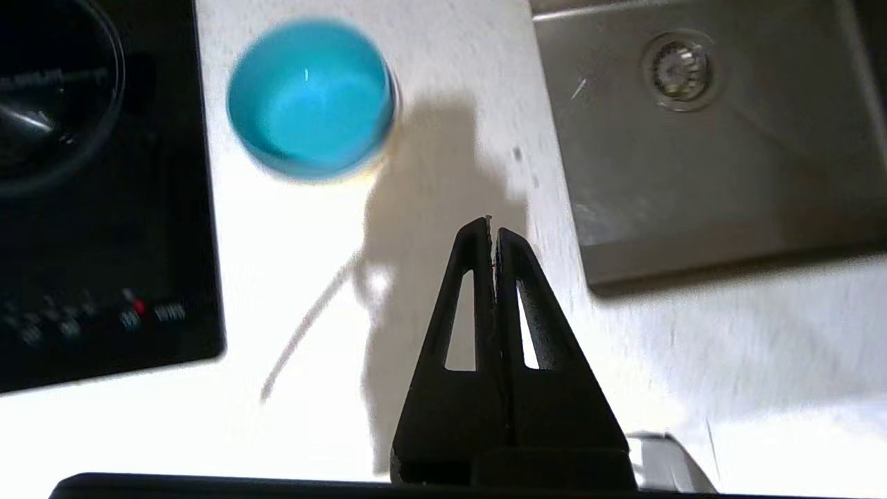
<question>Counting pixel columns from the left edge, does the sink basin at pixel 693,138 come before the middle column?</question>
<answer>no</answer>
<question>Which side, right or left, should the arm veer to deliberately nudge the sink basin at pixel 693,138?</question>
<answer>right</answer>
